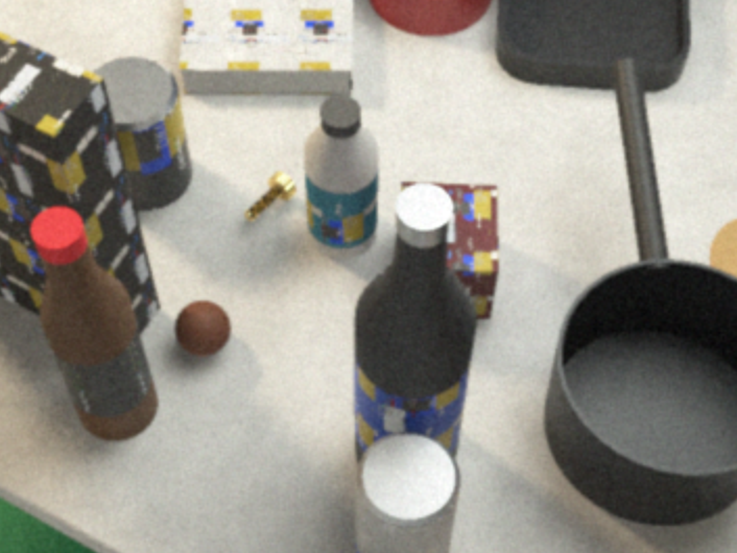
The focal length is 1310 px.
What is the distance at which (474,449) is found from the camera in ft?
3.148

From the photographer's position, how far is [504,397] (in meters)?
0.984

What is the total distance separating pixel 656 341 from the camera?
3.304 ft

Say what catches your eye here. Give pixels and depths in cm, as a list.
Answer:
- ball (203, 328): 96.9 cm

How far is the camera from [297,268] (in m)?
1.046

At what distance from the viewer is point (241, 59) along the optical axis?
112.2cm

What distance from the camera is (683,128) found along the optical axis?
1.127m

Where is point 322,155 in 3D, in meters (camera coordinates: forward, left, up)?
(0.959, 0.033, 0.088)

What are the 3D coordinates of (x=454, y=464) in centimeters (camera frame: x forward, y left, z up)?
(82.1, -5.4, -11.9)

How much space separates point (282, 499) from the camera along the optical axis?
937mm

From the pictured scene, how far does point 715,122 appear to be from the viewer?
1.132 m
